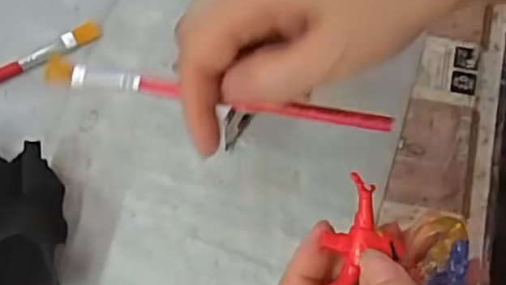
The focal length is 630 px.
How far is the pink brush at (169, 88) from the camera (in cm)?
26.6
